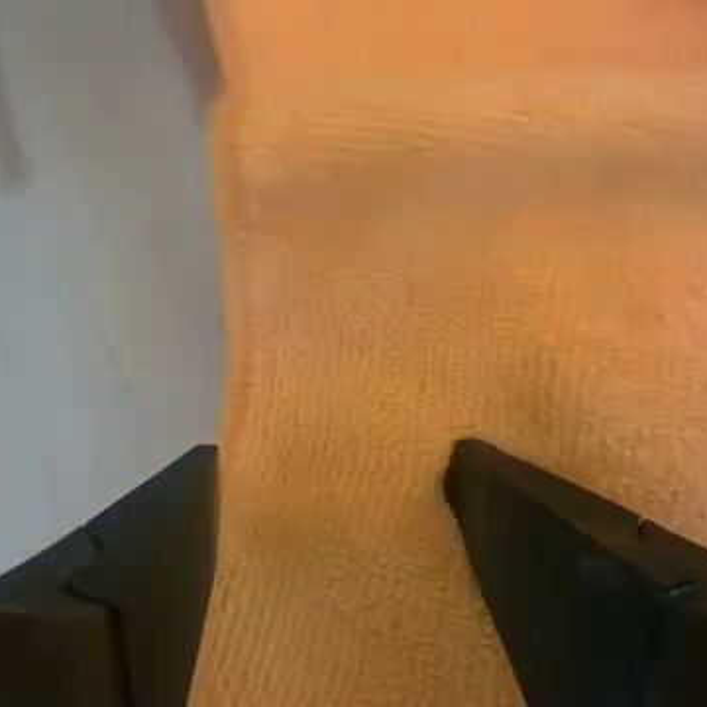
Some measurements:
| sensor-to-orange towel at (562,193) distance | 0.11 meters |
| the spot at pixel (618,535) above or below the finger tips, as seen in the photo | below |
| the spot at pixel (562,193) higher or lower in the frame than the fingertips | higher |
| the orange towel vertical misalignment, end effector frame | up by 0.04 meters |
